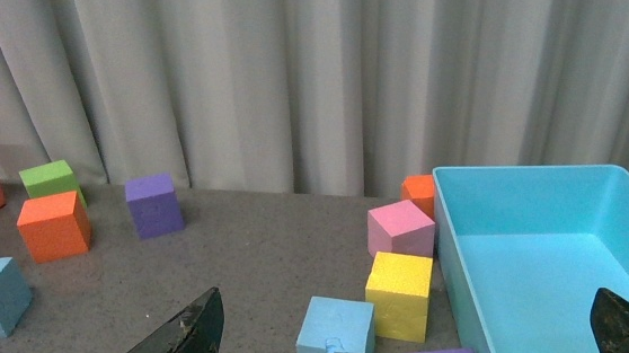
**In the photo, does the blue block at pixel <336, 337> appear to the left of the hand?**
yep

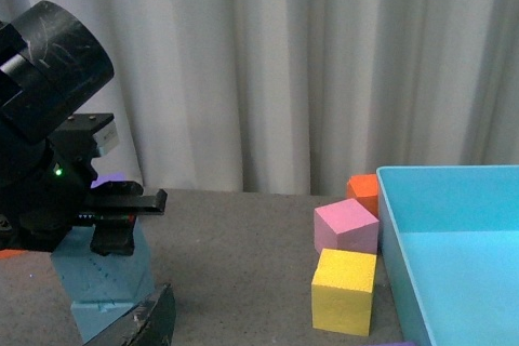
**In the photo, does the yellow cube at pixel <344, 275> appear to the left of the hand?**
nope

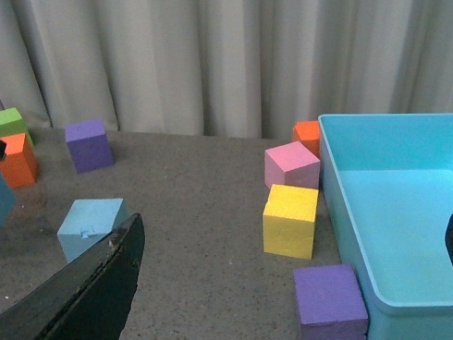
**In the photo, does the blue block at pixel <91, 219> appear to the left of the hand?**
yep

